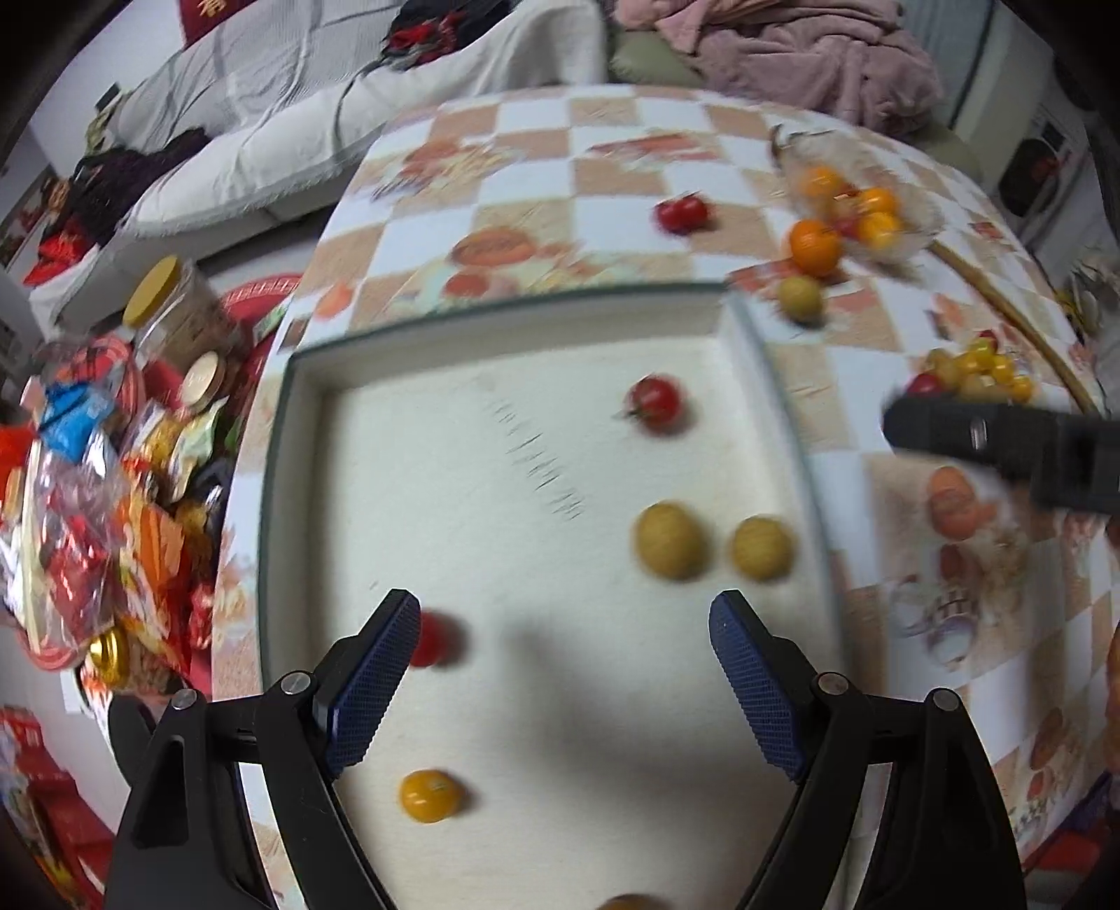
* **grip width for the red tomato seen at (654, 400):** 2 centimetres
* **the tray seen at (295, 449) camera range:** 17 centimetres
